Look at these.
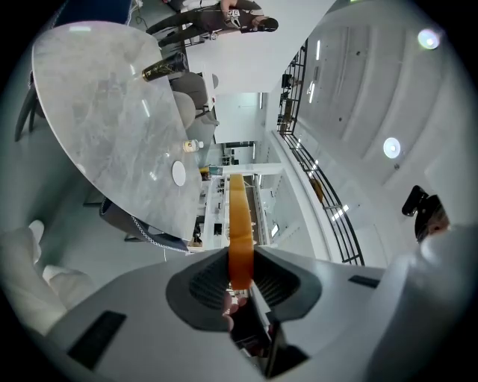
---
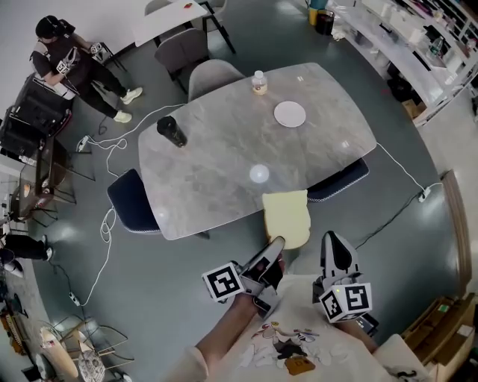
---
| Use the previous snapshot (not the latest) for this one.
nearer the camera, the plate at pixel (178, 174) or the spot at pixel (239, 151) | the plate at pixel (178, 174) |
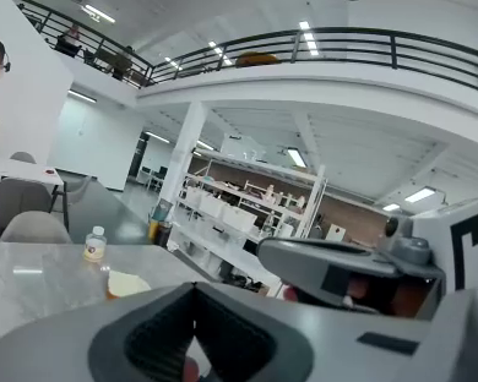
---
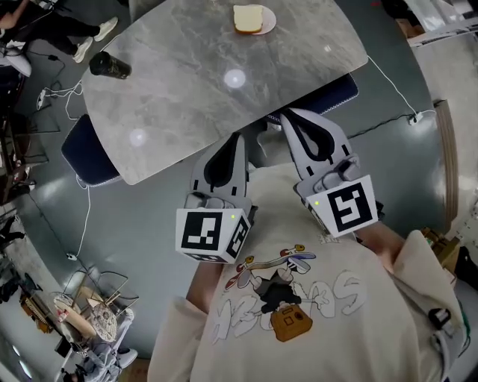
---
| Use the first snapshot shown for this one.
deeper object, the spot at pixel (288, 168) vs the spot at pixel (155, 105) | the spot at pixel (288, 168) |
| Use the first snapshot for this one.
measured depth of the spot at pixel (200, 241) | 2.19 m |
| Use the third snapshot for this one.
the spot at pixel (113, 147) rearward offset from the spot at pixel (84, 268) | 4.18 m |
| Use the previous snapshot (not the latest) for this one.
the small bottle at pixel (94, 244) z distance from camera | 0.50 m |
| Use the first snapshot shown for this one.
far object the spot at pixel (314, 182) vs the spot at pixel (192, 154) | the spot at pixel (314, 182) |
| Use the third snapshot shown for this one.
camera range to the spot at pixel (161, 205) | 2.54 m |
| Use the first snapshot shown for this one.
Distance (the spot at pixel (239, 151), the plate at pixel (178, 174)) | 6.05 m |
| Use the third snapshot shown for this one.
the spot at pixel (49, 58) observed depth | 1.35 m |
